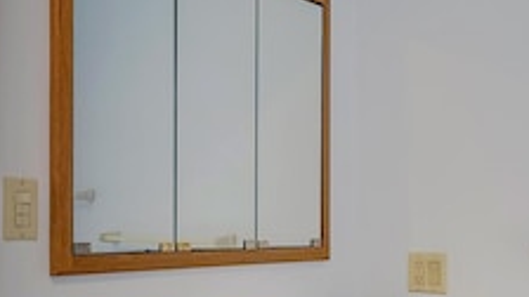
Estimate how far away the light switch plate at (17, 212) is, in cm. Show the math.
Endpoints: (20, 177), (20, 241)
Actual size ≈ 11.5 cm
Apparent size = 241 − 177 = 64 px
Focal length ≈ 640 px
Depth = focal length × actual size / apparent size = 640 × 11.5 / 64 = 115.0 cm
